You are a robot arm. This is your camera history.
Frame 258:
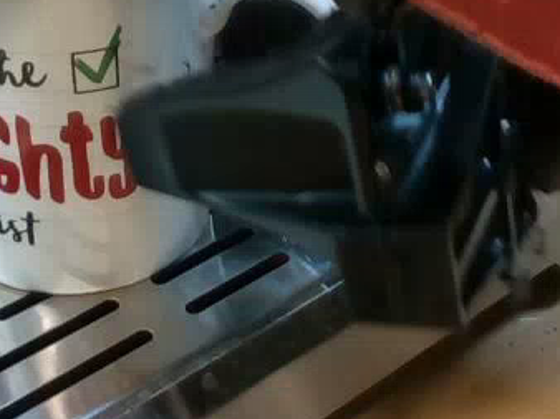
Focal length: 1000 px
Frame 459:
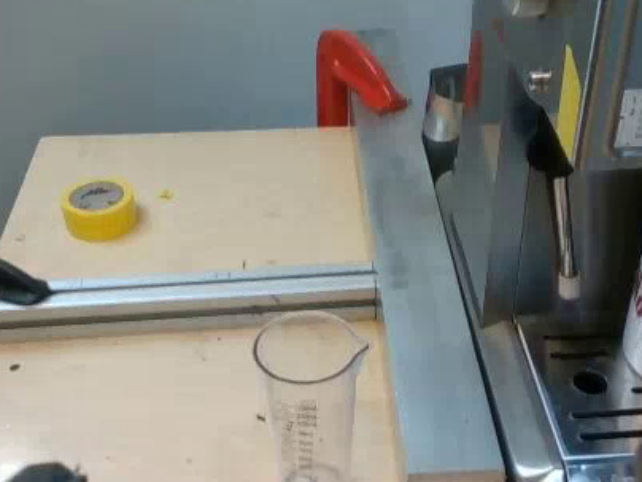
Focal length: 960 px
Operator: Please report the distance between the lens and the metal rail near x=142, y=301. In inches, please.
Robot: 25.7 in.
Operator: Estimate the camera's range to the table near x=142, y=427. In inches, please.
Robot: 23.5 in.
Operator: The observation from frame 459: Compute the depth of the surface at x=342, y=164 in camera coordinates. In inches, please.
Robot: 32.7 in.
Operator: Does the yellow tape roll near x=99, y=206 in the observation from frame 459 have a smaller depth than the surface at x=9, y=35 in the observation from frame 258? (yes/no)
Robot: No.
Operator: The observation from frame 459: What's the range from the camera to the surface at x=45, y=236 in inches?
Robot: 29.9 in.
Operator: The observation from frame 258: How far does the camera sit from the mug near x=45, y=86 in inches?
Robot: 9.2 in.
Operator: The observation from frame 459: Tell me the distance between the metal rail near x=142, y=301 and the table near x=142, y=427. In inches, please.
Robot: 3.7 in.
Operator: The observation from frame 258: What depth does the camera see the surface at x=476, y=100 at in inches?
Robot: 7.6 in.
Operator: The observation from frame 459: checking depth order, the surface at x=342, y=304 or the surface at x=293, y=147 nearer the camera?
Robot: The surface at x=342, y=304.
